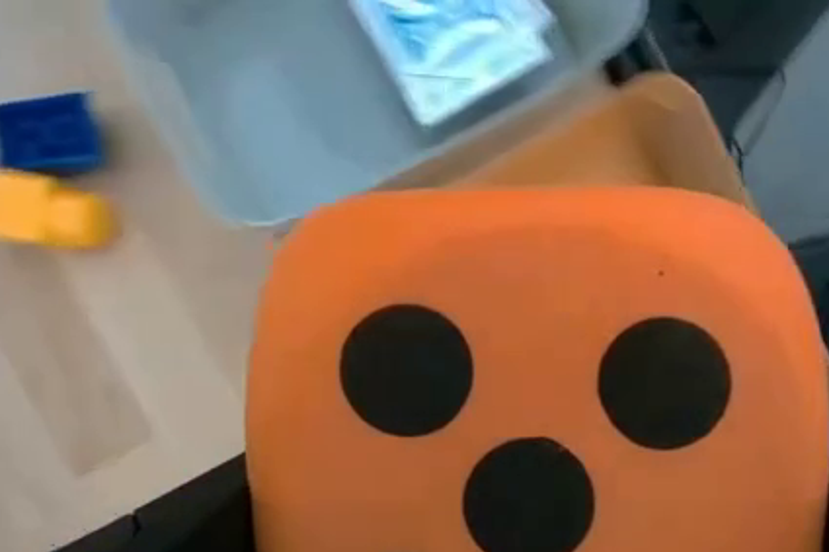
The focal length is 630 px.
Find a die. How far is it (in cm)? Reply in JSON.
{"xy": [541, 387], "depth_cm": 7.6}
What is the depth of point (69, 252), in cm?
32.2
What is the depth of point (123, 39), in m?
0.308
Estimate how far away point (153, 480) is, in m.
0.328
